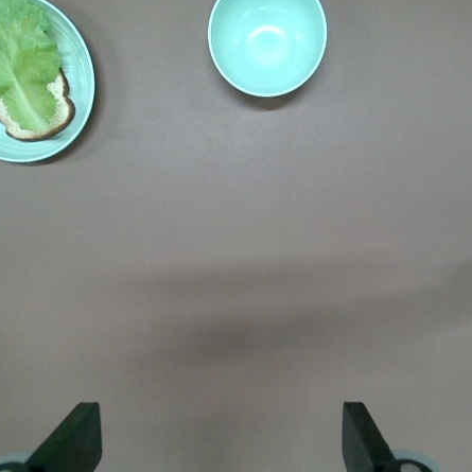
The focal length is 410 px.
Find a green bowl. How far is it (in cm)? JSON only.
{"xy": [267, 41], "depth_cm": 51.0}
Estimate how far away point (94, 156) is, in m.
0.541
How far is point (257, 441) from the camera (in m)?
0.620
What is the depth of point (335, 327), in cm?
58.6
